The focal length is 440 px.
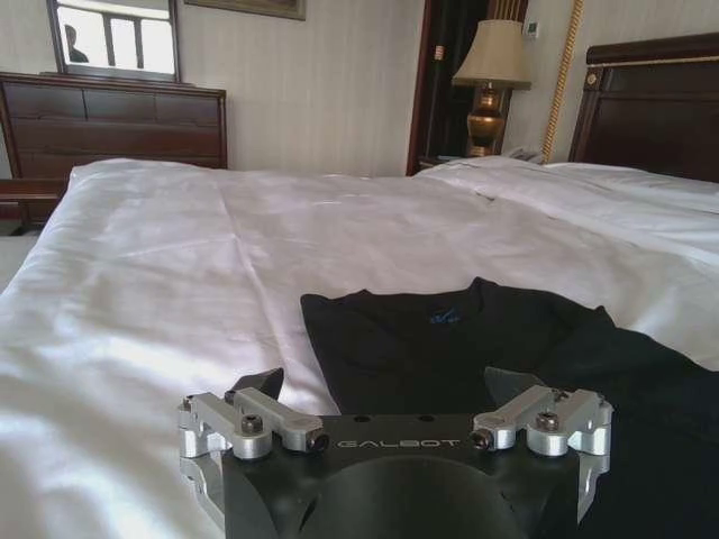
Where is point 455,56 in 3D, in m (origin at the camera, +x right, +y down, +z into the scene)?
(0.736, -1.724, 3.471)

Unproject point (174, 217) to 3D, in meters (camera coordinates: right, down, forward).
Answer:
(-0.347, -0.108, 0.819)

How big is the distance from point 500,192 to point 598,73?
1.160m

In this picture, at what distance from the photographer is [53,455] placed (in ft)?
0.937

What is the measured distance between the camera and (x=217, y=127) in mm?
2735

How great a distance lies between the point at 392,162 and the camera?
3.819 meters

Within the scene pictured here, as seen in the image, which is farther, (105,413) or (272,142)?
(272,142)

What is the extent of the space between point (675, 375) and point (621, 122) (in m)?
1.950

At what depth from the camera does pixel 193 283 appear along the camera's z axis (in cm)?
55.1

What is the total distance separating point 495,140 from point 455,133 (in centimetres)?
112.9

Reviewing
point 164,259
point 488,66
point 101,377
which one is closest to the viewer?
point 101,377

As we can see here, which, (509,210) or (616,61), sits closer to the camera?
(509,210)

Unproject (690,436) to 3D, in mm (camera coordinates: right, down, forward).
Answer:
(274, 134, 367)

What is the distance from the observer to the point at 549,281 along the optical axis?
2.273 feet

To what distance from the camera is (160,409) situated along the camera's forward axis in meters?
0.341

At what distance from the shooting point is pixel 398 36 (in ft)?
11.324

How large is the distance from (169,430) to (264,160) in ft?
10.789

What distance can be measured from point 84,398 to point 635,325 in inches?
24.34

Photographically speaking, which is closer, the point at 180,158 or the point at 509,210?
the point at 509,210

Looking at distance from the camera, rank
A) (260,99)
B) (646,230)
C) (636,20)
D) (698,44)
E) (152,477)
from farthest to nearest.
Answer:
(260,99) → (636,20) → (698,44) → (646,230) → (152,477)

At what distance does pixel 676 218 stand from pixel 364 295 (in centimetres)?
80.5

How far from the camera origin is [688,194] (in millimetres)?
1112

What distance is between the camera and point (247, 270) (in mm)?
601
